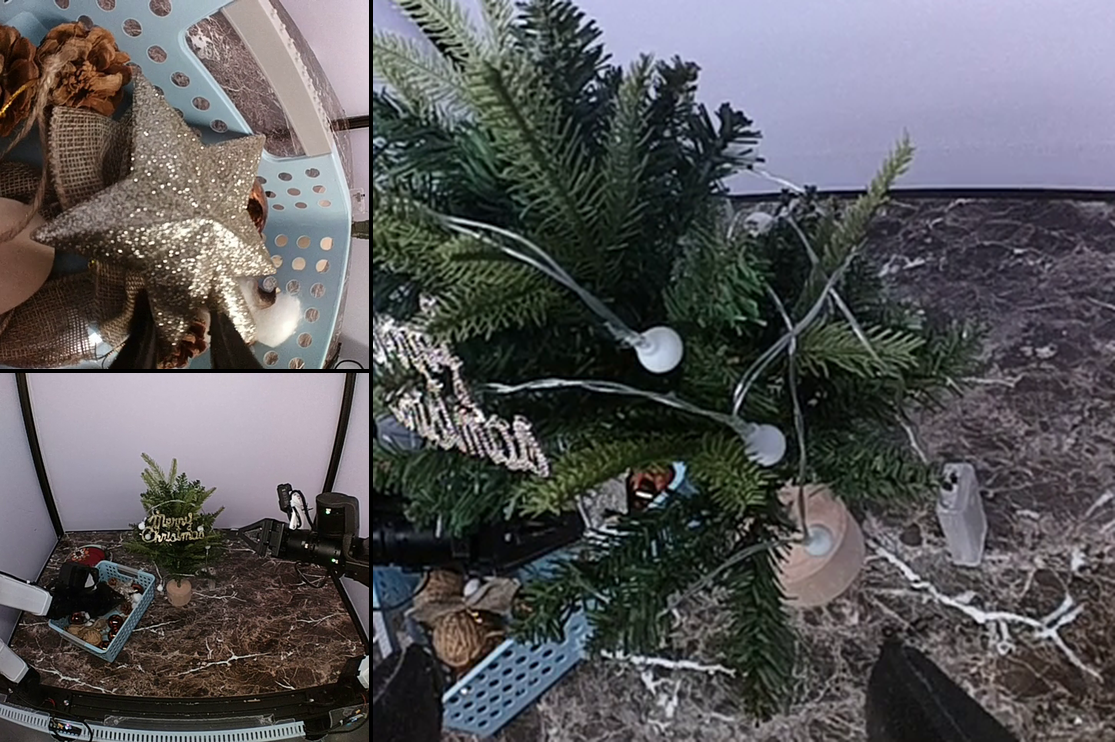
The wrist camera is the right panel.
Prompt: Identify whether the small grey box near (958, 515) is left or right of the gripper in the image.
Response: right

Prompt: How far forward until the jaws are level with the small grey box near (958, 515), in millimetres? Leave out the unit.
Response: 203

